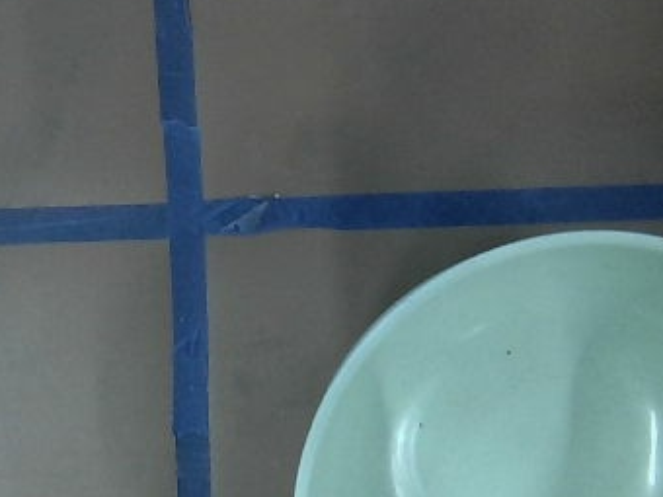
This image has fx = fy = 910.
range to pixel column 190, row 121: 0.249 meters.
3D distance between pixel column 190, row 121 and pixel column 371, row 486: 0.112 meters.
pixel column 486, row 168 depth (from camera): 0.260 meters.
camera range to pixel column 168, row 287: 0.253 meters.
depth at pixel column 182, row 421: 0.257 meters.
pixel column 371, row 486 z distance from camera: 0.250 meters.
